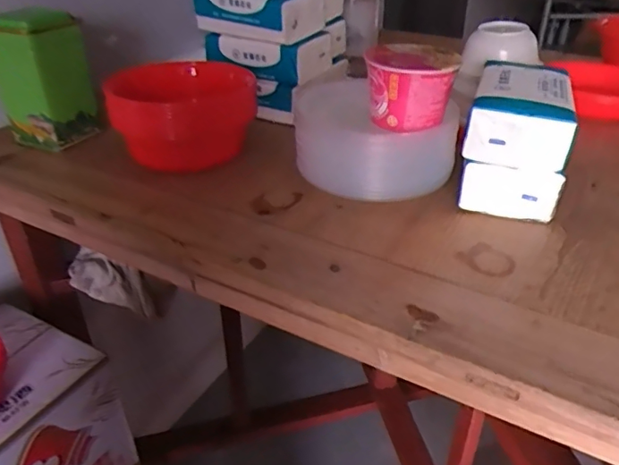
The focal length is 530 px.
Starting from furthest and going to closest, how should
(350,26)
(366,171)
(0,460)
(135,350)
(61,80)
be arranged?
(135,350)
(350,26)
(61,80)
(0,460)
(366,171)

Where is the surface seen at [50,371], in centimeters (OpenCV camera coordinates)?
(-34.3, 18.4, 70.2)

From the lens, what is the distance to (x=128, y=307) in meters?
0.794

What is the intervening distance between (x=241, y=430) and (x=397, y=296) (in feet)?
2.576

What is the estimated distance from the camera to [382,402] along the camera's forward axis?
1.142 metres

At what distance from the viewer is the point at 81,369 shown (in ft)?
2.304

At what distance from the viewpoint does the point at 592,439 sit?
1.172 ft

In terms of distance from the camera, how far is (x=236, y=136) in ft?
2.181

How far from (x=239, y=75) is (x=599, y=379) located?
51.3cm

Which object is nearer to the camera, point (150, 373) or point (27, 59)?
point (27, 59)

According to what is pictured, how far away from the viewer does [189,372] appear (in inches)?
53.22

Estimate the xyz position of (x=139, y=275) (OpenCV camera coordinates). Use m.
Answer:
(-0.258, 0.066, 0.809)

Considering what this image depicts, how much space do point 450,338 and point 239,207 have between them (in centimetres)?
26.2

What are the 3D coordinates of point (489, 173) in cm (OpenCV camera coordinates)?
(17.6, -5.7, 51.7)

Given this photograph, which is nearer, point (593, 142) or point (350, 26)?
point (593, 142)

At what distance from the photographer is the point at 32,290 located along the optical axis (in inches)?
32.19

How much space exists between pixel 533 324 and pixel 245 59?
534 millimetres

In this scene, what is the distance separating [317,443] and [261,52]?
807mm

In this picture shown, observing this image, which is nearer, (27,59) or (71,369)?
(27,59)

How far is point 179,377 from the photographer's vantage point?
1.346m

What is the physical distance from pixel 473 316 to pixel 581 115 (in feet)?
1.615

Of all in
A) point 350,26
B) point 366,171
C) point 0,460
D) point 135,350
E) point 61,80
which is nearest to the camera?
point 366,171

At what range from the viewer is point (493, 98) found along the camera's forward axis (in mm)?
503
